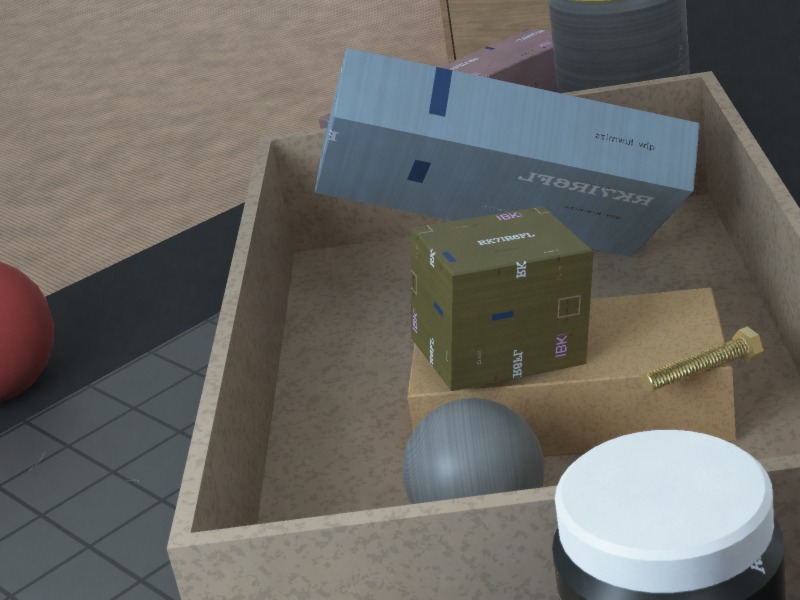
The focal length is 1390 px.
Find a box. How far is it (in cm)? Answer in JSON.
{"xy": [500, 296], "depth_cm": 56.4}
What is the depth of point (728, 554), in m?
0.376
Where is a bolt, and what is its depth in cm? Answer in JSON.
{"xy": [706, 360], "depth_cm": 57.2}
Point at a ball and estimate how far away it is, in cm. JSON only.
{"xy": [471, 453], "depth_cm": 53.0}
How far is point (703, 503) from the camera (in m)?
0.389
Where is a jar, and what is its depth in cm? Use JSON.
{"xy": [667, 522], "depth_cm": 38.4}
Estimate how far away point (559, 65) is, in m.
0.892
